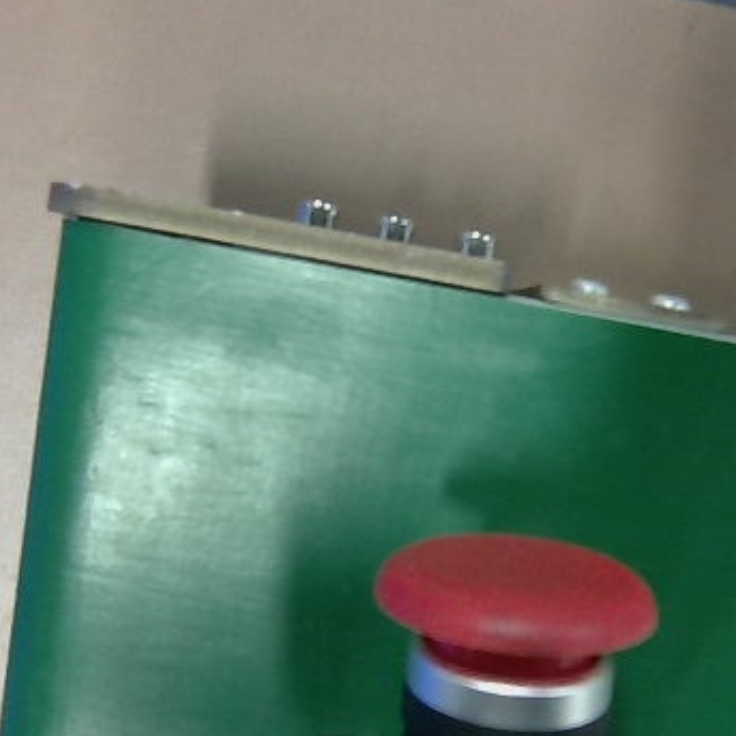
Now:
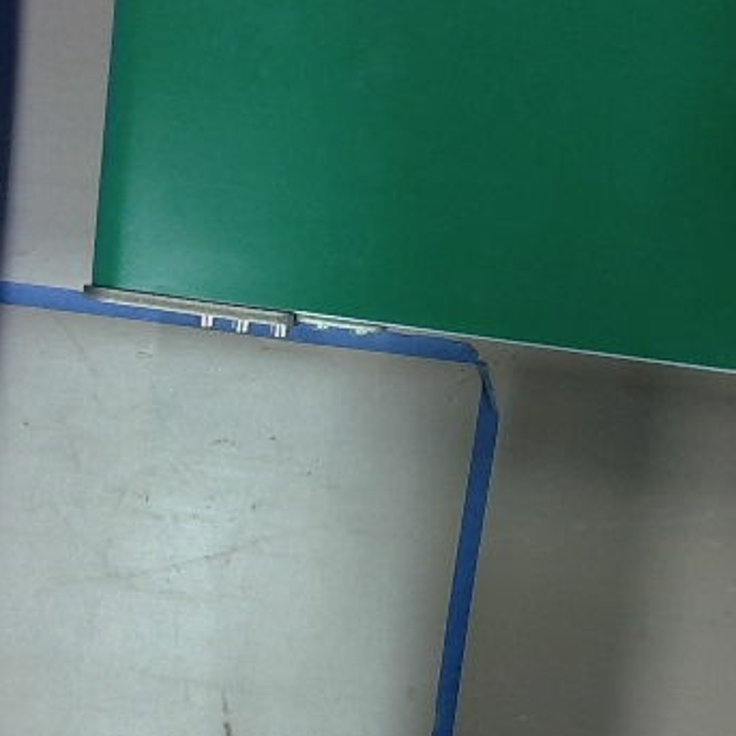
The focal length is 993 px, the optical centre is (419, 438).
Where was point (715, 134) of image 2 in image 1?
out of view
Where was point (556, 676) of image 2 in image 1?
out of view
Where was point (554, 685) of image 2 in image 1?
out of view
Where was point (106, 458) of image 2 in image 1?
out of view
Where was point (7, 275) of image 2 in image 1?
out of view
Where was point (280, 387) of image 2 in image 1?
out of view
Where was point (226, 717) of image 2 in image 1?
out of view
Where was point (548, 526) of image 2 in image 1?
out of view
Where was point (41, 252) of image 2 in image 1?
out of view
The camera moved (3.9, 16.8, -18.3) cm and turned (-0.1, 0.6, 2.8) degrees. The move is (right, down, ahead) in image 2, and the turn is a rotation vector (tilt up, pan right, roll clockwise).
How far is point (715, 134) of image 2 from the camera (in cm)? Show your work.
In image 1: out of view, so can't triangulate
Depth by eye ≈ 37.0 cm
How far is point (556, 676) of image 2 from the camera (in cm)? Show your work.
In image 1: out of view, so can't triangulate
Depth by eye ≈ 47.3 cm
